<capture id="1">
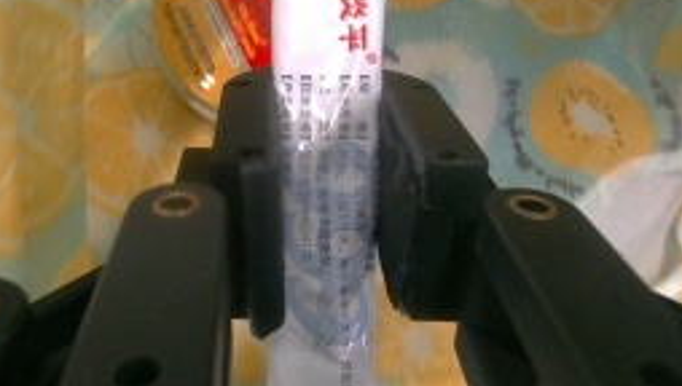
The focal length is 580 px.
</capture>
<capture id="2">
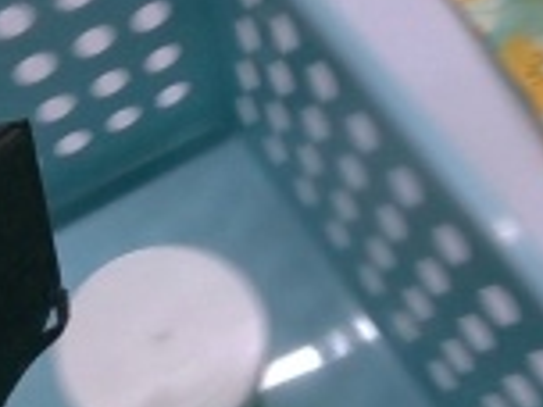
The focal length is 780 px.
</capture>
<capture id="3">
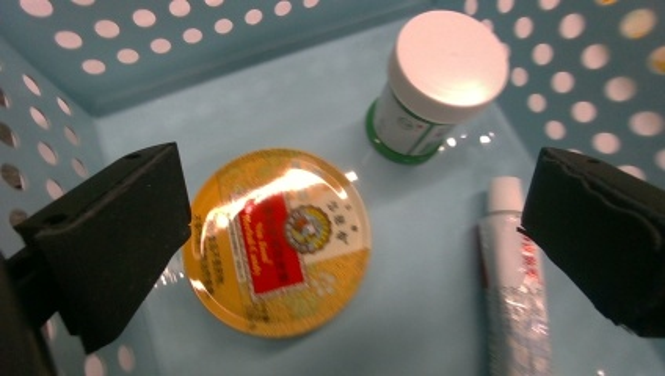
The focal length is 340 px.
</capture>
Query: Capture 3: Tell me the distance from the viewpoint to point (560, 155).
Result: 3.0 in
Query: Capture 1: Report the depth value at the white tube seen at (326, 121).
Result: 3.2 in
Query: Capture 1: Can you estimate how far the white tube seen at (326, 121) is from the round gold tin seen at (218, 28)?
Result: 4.3 in
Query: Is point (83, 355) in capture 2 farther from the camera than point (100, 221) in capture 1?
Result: No
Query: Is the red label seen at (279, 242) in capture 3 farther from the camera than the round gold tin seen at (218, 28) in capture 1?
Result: No
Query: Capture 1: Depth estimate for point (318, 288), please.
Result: 3.2 in
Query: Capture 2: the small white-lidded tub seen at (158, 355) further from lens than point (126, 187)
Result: No
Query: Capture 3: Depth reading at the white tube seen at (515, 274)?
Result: 5.1 in
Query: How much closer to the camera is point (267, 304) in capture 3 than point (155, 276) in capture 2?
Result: 1.5 in
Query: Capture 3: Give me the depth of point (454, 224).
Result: 6.2 in
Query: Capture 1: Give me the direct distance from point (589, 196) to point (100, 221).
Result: 6.6 in
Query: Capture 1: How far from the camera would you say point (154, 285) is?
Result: 2.4 in
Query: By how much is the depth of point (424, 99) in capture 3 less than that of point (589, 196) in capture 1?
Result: 4.0 in
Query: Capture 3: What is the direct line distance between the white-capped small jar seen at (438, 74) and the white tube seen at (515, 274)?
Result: 3.2 in
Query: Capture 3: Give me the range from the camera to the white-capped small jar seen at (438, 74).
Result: 4.5 in
